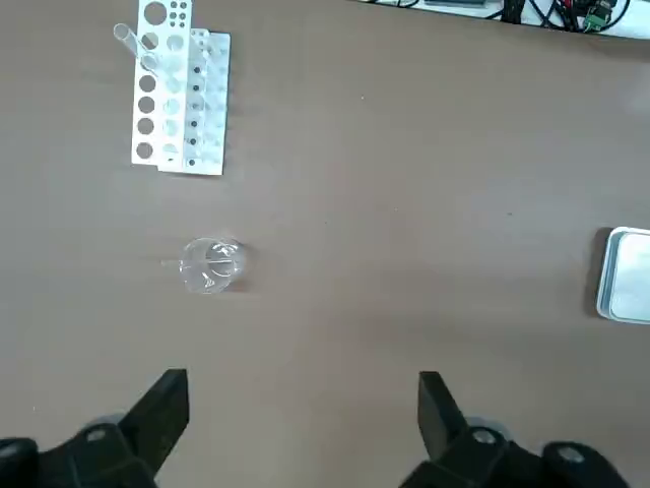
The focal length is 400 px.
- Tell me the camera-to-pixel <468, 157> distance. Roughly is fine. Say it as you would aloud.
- sixty-three centimetres
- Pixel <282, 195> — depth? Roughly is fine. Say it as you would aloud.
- sixty-three centimetres
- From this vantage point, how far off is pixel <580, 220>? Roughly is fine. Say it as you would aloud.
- sixty-four centimetres
